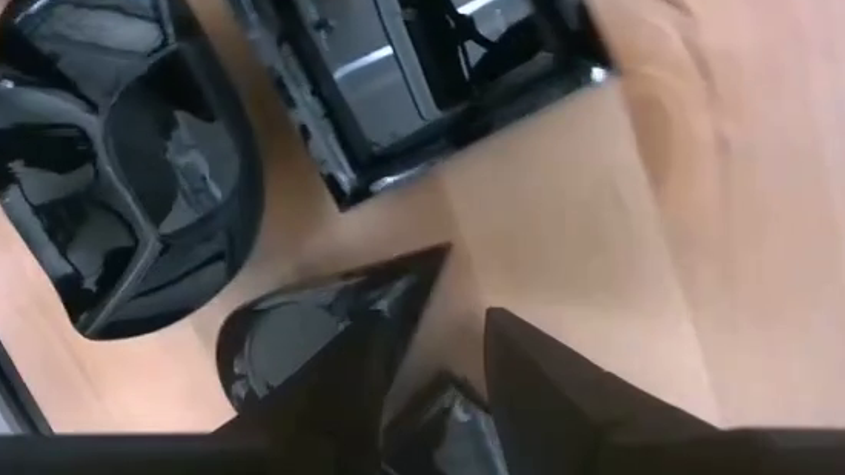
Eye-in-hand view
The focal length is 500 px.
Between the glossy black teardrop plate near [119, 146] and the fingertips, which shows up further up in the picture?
the glossy black teardrop plate near [119, 146]

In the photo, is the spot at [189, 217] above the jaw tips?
yes

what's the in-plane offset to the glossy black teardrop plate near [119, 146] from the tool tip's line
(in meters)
0.074 m to the left / 0.036 m up

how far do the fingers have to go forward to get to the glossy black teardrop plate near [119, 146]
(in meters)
0.021 m

